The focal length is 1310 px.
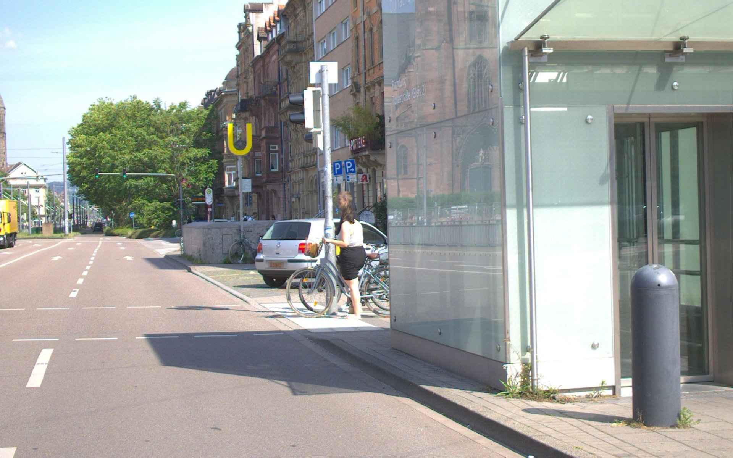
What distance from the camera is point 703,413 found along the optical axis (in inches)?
358

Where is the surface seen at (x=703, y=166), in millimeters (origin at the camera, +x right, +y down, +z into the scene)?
(2715, -458, 10449)

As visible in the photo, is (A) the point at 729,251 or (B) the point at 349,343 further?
(B) the point at 349,343

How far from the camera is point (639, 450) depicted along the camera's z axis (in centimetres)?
756

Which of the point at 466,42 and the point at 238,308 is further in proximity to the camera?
the point at 238,308

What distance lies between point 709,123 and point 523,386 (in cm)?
267

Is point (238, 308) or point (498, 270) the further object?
point (238, 308)

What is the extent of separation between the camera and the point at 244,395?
10535 mm

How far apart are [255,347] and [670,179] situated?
5.63 metres

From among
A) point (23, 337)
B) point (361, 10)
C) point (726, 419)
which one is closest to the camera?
point (726, 419)

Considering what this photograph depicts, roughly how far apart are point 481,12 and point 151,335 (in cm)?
745

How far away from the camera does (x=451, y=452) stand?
8197 millimetres

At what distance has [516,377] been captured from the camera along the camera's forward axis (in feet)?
31.5

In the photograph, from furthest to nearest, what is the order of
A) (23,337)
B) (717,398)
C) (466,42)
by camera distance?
(23,337)
(466,42)
(717,398)

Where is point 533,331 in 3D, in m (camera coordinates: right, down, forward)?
(1.24, 0.77, 9.55)

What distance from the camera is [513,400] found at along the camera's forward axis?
31.2ft

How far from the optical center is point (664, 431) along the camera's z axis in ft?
26.4

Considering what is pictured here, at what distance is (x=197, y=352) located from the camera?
45.8ft

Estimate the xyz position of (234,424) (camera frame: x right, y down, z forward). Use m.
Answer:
(-0.91, 1.40, 9.19)

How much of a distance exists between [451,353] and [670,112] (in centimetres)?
279

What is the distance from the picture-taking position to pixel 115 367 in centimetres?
1279

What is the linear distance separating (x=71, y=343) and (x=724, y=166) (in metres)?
8.09

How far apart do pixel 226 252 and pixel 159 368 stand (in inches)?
1149
